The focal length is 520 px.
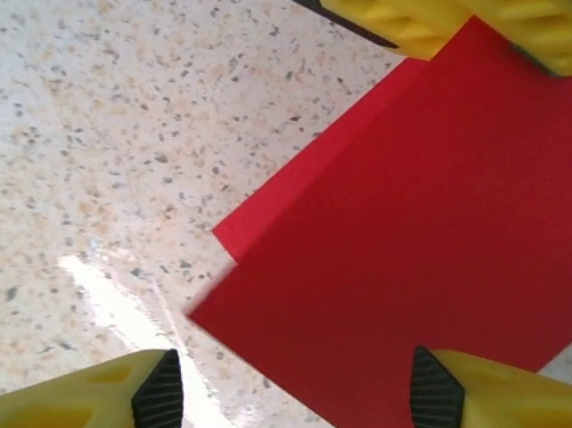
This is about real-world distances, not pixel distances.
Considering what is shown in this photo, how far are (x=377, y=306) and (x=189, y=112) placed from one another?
99 millimetres

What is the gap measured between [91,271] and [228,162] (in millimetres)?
61

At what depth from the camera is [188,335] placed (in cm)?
17.3

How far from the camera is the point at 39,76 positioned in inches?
7.73

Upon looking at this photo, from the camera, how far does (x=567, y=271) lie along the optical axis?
0.132m

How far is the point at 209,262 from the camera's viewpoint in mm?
174

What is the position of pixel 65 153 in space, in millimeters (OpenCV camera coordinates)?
(-81, -22, 190)

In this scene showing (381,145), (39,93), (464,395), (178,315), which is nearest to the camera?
(464,395)

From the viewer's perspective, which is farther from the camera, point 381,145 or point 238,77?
point 238,77

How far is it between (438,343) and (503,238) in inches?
1.18

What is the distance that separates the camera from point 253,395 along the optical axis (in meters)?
0.166

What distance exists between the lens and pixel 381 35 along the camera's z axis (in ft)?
0.395

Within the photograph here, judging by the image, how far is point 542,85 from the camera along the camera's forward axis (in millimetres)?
115

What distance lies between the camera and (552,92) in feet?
0.381

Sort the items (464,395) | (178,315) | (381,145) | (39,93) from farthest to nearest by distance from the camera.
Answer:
1. (39,93)
2. (178,315)
3. (381,145)
4. (464,395)

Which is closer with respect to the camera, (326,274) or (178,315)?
(326,274)

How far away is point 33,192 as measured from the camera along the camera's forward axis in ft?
0.626

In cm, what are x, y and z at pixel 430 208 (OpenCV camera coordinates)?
(3.3, -0.1, 11.7)

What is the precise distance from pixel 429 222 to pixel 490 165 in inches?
0.76

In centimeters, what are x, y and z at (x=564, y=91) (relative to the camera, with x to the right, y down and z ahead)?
(6.4, -2.8, 11.7)

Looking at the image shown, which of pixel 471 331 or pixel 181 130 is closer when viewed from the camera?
pixel 471 331

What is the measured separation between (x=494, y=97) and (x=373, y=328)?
0.060 meters

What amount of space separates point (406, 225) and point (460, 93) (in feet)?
0.103
